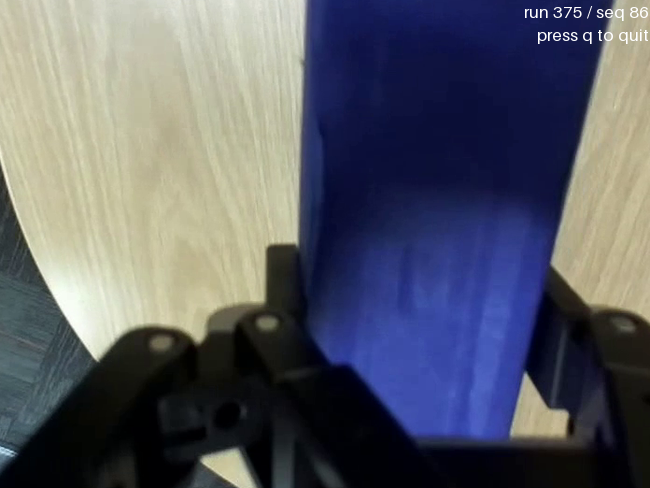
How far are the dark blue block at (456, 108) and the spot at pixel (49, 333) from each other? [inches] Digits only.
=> 67.7
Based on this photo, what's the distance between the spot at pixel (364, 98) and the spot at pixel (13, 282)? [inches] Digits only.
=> 63.4
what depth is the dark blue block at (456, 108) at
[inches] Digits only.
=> 4.9
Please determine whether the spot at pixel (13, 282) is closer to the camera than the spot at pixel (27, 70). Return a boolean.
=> false
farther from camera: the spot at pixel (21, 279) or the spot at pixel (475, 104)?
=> spot at pixel (21, 279)
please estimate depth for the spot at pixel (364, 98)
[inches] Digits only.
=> 4.8
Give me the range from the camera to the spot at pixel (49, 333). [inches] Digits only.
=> 65.8
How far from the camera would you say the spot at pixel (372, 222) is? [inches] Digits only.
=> 5.3
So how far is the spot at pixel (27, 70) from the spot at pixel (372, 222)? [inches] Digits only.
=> 11.4
